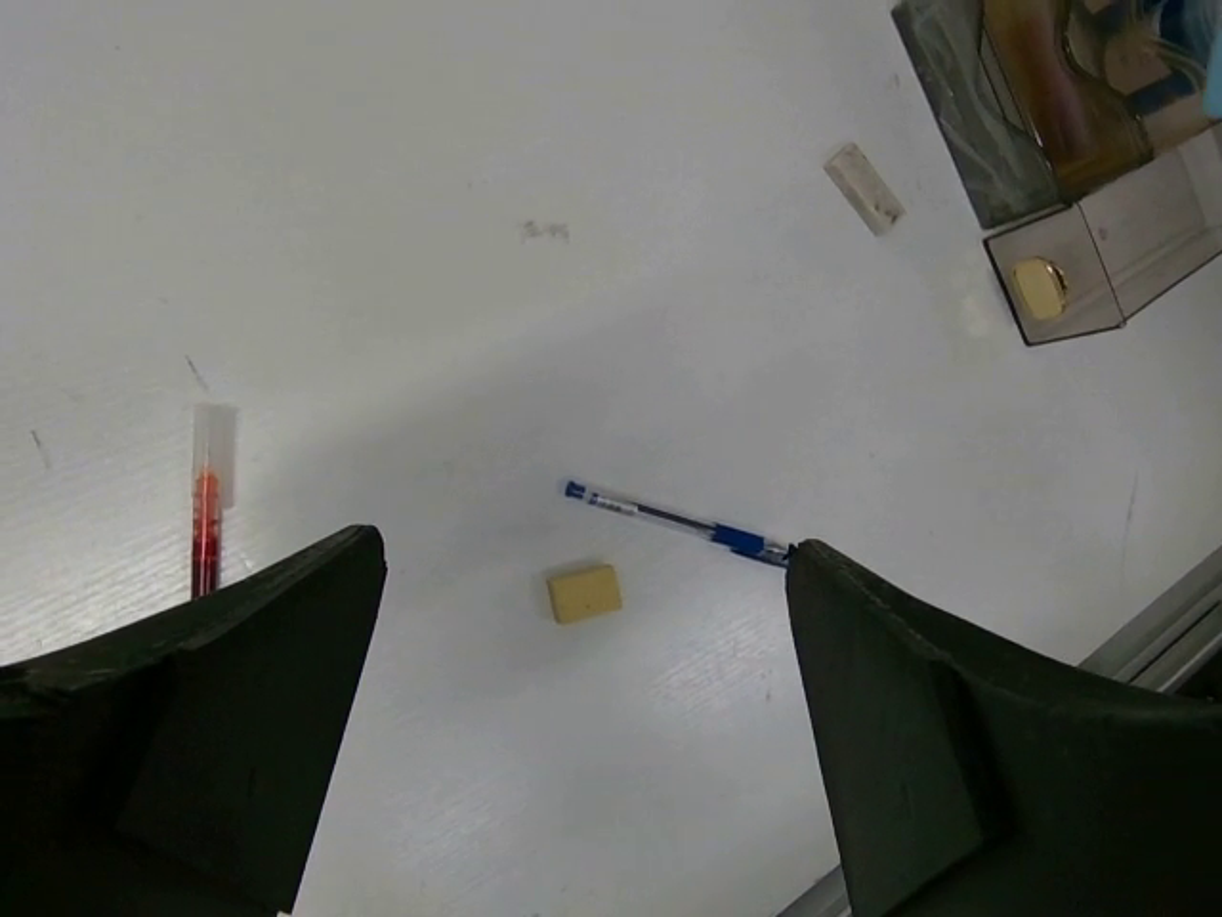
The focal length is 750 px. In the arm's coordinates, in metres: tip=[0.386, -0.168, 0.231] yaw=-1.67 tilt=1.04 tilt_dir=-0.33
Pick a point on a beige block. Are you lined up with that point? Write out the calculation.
Beige block: pixel (587, 593)
Going straight down, the gripper lands at: (432, 547)
Gap right in the image ≈ 0.074 m
Gap up in the image ≈ -0.022 m
Image right, in the arm's axes = (cos(yaw), sin(yaw)) = (cos(-1.67), sin(-1.67)) = (-0.099, -0.995)
Image up, in the arm's axes = (-sin(yaw), cos(yaw)) = (0.995, -0.099)
Move = gap right · image right + gap up · image up = 0.074 · (-0.099, -0.995) + (-0.022) · (0.995, -0.099) = (-0.029, -0.071) m
Target = tip + move = (0.386, -0.168) + (-0.029, -0.071) = (0.357, -0.239) m
Distance to move = √((-0.029)² + (-0.071)²) = 0.077 m
Lined up (within 0.02 m)? 0.077 ≥ 0.02, so no
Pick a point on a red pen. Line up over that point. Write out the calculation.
Red pen: pixel (214, 419)
Going straight down, the gripper lands at: (432, 547)
Gap right in the image ≈ -0.094 m
Gap up in the image ≈ 0.053 m
Image right, in the arm's axes = (cos(yaw), sin(yaw)) = (cos(-1.67), sin(-1.67)) = (-0.099, -0.995)
Image up, in the arm's axes = (-sin(yaw), cos(yaw)) = (0.995, -0.099)
Move = gap right · image right + gap up · image up = -0.094 · (-0.099, -0.995) + 0.053 · (0.995, -0.099) = (0.062, 0.088) m
Target = tip + move = (0.386, -0.168) + (0.062, 0.088) = (0.448, -0.080) m
Distance to move = √(0.062² + 0.088²) = 0.108 m
Lined up already (within 0.02 m)? 0.108 ≥ 0.02, so no
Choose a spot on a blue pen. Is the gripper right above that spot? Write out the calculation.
Blue pen: pixel (749, 545)
Going straight down, the gripper lands at: (432, 547)
Gap right in the image ≈ 0.167 m
Gap up in the image ≈ 0.003 m
Image right, in the arm's axes = (cos(yaw), sin(yaw)) = (cos(-1.67), sin(-1.67)) = (-0.099, -0.995)
Image up, in the arm's axes = (-sin(yaw), cos(yaw)) = (0.995, -0.099)
Move = gap right · image right + gap up · image up = 0.167 · (-0.099, -0.995) + 0.003 · (0.995, -0.099) = (-0.014, -0.166) m
Target = tip + move = (0.386, -0.168) + (-0.014, -0.166) = (0.372, -0.334) m
Distance to move = √((-0.014)² + (-0.166)²) = 0.167 m
Lined up (within 0.02 m)? 0.167 ≥ 0.02, so no
